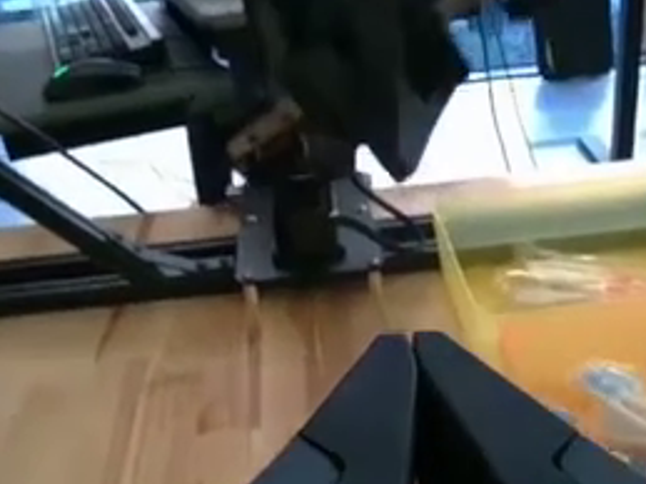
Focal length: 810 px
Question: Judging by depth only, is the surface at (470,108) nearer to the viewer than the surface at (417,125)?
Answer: Nope.

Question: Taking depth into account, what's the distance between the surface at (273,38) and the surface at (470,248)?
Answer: Roughly 38.1 centimeters.

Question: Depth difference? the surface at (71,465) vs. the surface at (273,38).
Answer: Roughly 16.5 centimeters.

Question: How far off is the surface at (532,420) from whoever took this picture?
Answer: Roughly 7.6 centimeters.

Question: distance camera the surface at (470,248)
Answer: Roughly 70.1 centimeters.

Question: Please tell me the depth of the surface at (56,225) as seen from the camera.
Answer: Roughly 66.0 centimeters.

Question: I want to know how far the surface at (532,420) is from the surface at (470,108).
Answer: Roughly 339.1 centimeters.

